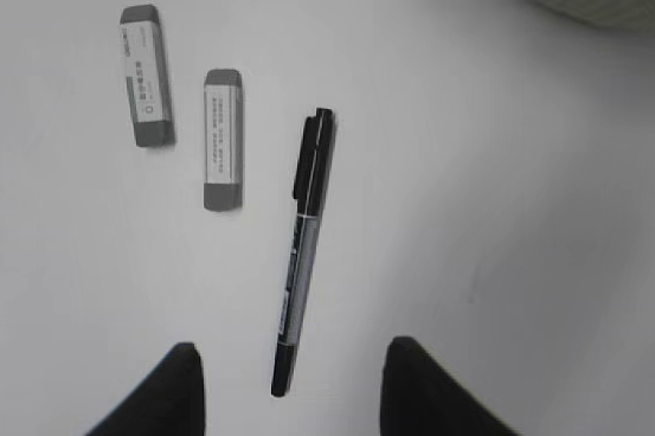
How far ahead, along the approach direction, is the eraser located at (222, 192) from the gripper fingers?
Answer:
16.3 cm
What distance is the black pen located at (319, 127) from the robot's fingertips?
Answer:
16.8 cm
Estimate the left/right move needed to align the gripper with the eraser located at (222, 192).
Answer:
Left 3.1 cm
